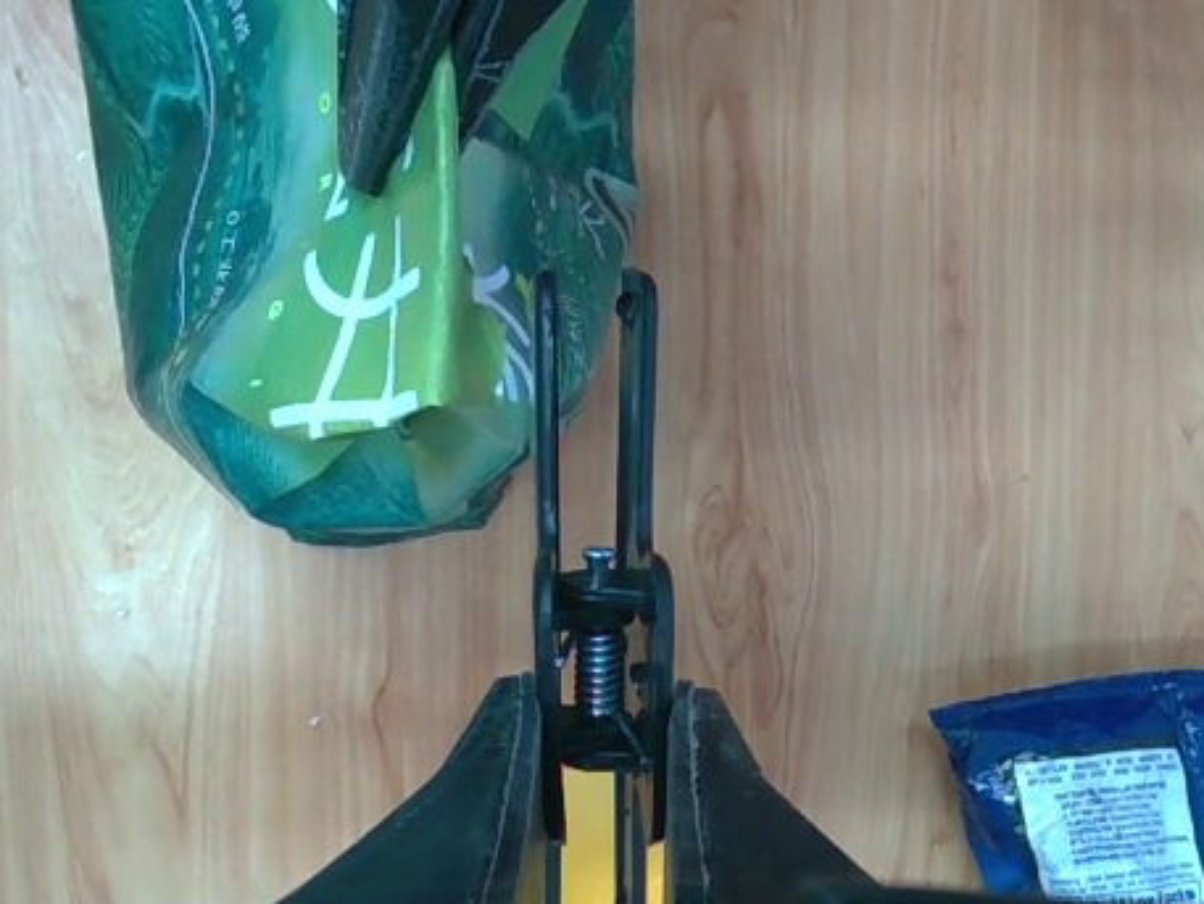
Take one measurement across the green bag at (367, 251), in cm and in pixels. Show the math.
True size ≈ 12.1 cm
Endpoints: (111, 251), (625, 251)
Size in the image = 625 − 111 = 514 px
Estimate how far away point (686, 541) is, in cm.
37.6
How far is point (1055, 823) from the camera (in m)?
0.342
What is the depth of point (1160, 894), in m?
0.341
